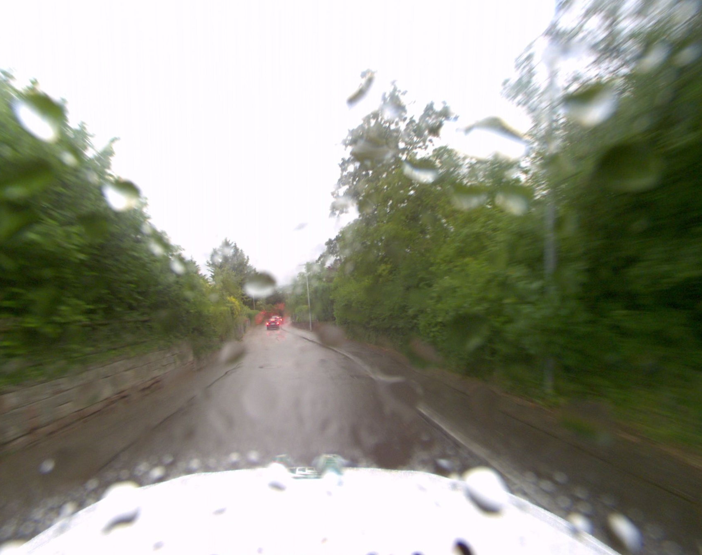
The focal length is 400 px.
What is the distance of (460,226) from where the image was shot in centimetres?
907

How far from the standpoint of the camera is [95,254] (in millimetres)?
6158

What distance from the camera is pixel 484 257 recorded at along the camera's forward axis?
284 inches

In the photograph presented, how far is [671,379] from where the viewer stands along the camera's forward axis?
455 cm

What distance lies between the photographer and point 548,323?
4987mm

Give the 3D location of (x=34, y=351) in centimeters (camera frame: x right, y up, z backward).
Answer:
(-408, -93, -457)

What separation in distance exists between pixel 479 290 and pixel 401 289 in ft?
14.7

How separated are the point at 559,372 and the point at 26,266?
6.92m

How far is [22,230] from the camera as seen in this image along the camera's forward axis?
13.6 ft

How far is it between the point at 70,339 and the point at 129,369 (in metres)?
1.74

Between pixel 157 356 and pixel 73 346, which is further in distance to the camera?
pixel 157 356

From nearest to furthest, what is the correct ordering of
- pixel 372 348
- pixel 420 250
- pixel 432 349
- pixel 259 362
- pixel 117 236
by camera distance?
pixel 117 236
pixel 432 349
pixel 420 250
pixel 259 362
pixel 372 348

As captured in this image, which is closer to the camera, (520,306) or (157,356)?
(520,306)

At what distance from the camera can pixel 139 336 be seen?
7.88 meters

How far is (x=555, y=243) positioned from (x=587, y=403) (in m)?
2.14

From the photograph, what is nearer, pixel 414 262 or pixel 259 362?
pixel 414 262

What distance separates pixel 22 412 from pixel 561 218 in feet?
22.0

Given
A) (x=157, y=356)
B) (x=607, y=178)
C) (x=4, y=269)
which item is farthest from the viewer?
(x=157, y=356)

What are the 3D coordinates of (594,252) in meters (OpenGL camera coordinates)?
(2.87, 0.26, -5.29)

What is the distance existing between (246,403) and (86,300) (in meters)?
3.23

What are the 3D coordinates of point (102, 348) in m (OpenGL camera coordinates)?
(-4.29, -1.19, -6.27)

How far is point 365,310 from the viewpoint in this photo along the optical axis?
17863mm

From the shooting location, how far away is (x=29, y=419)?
166 inches
